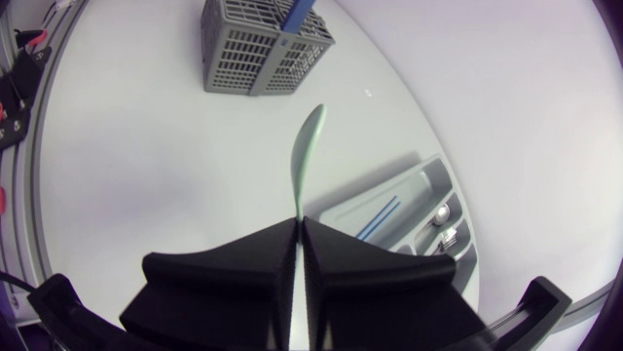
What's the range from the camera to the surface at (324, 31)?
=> I'd estimate 0.259 meters.
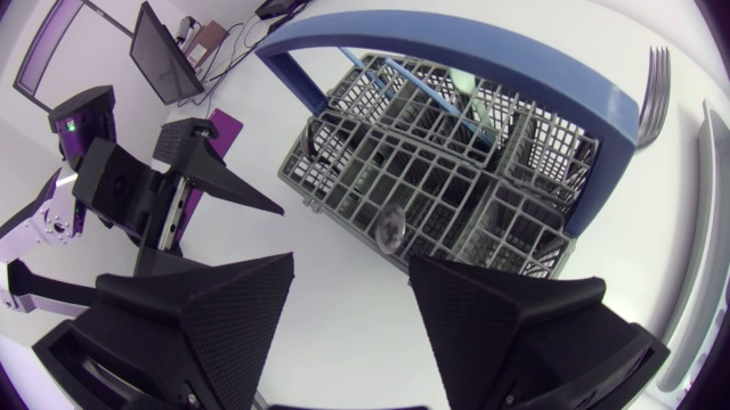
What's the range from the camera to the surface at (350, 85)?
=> I'd estimate 0.218 meters.
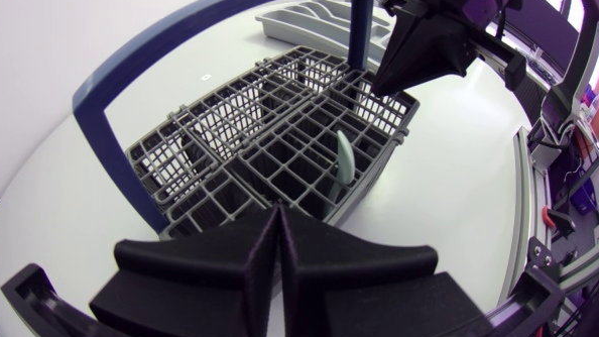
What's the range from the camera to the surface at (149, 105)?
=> I'd estimate 0.351 meters.
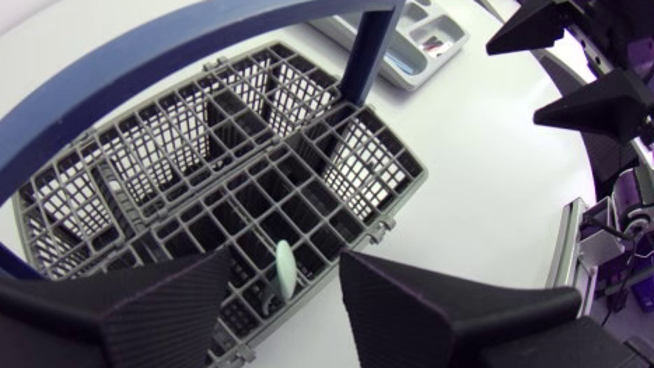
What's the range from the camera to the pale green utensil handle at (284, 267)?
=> I'd estimate 0.119 meters.
